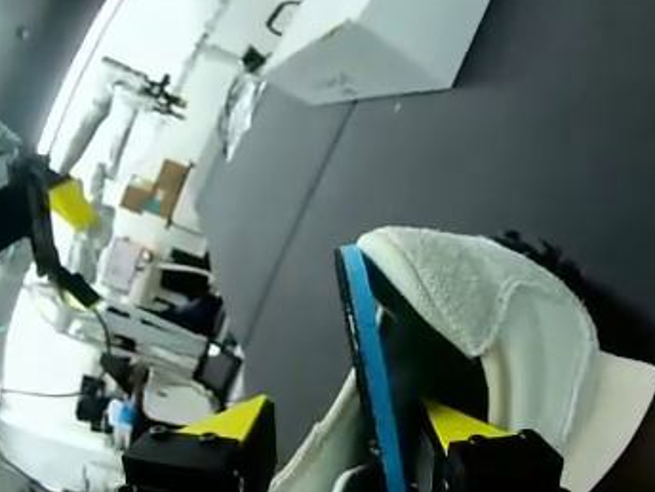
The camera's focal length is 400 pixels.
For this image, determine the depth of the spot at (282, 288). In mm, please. 479mm
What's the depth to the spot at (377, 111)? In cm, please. 42.0cm
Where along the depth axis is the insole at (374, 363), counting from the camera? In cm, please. 10.1cm
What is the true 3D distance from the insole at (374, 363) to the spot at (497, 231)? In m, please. 0.152m
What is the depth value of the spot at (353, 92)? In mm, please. 457mm
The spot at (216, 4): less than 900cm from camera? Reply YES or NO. YES
